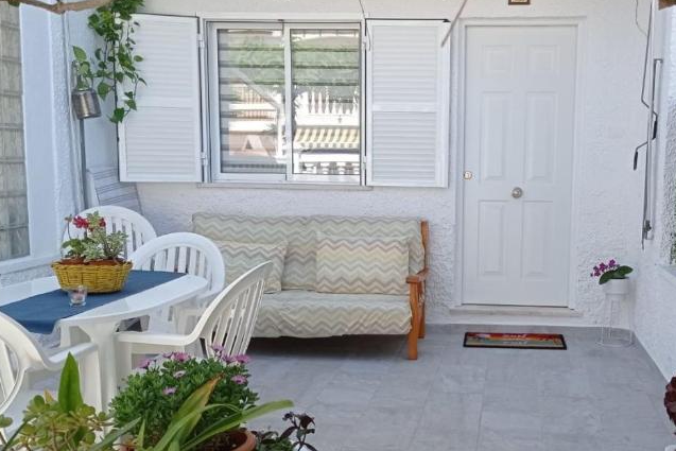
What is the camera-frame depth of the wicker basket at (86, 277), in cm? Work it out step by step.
Edges: (52, 268), (130, 270)
Actual span across the line of sight ≈ 33.2 cm
Span in pixels = √((130 − 52)² + (270 − 268)²) = 78 px
Focal length ≈ 800 px
Depth = focal length × actual span ÷ span in pixels = 800 × 33.2 ÷ 78 = 340.5 cm
